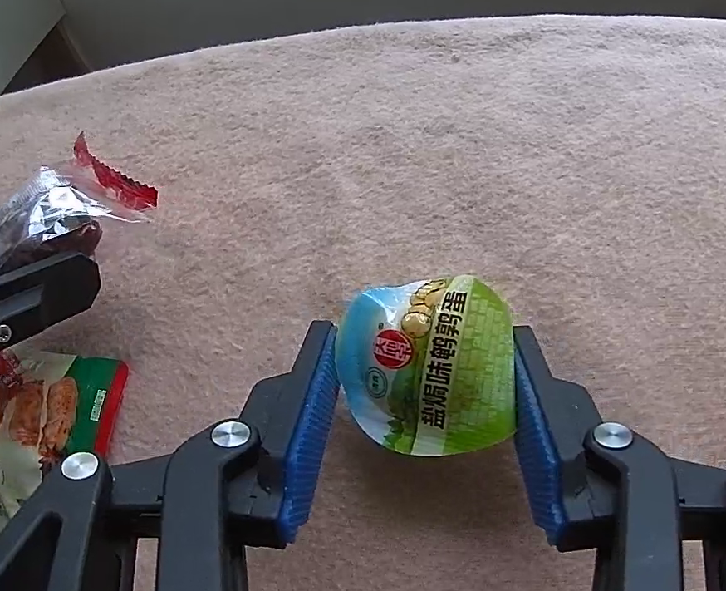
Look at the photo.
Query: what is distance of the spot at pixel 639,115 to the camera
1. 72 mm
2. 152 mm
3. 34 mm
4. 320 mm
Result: 2. 152 mm
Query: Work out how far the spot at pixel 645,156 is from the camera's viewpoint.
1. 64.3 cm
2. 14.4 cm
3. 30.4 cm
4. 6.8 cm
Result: 2. 14.4 cm
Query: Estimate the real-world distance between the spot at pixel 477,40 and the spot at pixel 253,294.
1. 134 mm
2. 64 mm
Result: 1. 134 mm
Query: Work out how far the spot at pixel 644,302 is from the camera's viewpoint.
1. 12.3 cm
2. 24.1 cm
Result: 1. 12.3 cm
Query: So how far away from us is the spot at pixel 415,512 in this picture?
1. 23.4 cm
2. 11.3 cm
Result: 2. 11.3 cm
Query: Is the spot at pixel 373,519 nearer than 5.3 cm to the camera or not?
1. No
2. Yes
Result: 1. No
